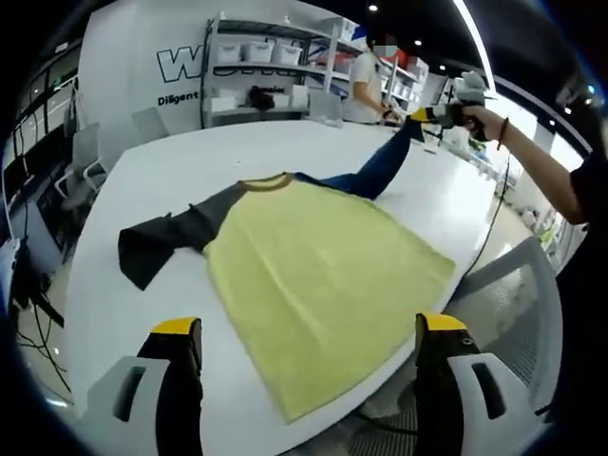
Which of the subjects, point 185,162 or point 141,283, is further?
point 185,162

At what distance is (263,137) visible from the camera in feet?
2.580

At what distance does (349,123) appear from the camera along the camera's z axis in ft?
4.510

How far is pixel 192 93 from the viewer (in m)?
1.766

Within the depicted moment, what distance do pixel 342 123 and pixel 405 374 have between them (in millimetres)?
1267

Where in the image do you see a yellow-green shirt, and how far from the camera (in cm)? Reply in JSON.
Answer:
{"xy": [323, 275], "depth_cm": 27.5}

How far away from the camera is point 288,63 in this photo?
174.0 centimetres

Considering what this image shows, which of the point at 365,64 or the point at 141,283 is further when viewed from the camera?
the point at 365,64

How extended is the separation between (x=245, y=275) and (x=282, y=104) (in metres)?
2.498

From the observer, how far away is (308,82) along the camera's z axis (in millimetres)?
2571

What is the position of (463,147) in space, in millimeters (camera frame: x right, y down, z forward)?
(2673, -1385, 2524)

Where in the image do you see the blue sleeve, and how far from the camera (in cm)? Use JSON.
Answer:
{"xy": [380, 169], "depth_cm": 44.3}

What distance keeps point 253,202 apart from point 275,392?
328 millimetres

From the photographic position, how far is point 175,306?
202mm

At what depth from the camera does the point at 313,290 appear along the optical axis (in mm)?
256

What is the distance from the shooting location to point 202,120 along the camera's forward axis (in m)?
2.070

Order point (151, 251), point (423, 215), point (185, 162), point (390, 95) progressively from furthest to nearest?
1. point (390, 95)
2. point (185, 162)
3. point (423, 215)
4. point (151, 251)

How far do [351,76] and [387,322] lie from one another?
1.803 metres

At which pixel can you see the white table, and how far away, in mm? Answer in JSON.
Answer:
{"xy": [180, 171], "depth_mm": 481}

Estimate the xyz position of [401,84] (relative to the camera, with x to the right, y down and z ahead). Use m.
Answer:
(1.882, -2.915, 3.002)

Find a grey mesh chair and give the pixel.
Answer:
[518, 304]
